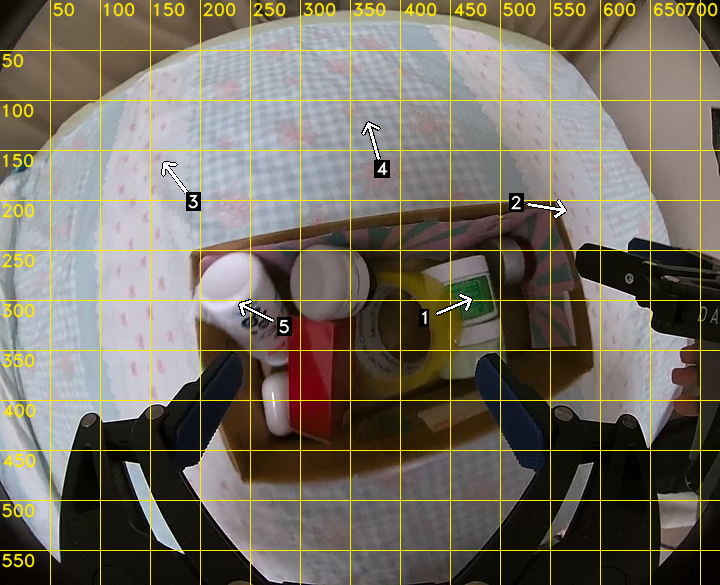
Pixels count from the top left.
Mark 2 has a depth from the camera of 32.2 cm.
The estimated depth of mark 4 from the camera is 30.9 cm.
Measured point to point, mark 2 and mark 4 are 31.0 cm apart.
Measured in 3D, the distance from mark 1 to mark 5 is 17.4 cm.
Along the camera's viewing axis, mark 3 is 27.4 cm out.
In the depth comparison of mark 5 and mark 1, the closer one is mark 5.
